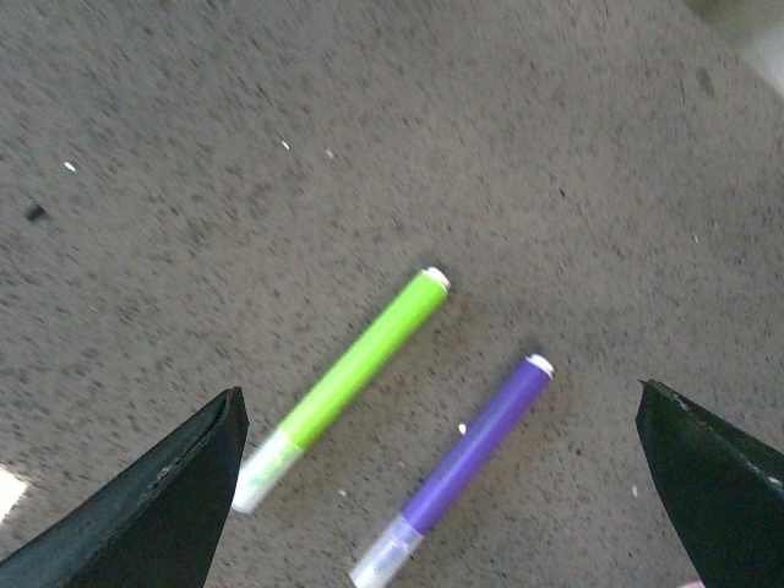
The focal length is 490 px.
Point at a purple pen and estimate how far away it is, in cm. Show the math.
Position in the image: (385, 557)
Endpoints: (440, 464), (465, 485)
Size in pixels = √((465 - 440)² + (485 - 464)²) = 33 px
Physical size ≈ 1.4 cm
Depth = focal length · physical size / size in pixels = 490 · 1.4 / 33 = 20.8 cm
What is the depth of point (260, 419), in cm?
21.2
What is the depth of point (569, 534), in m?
0.237
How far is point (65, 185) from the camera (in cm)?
19.9
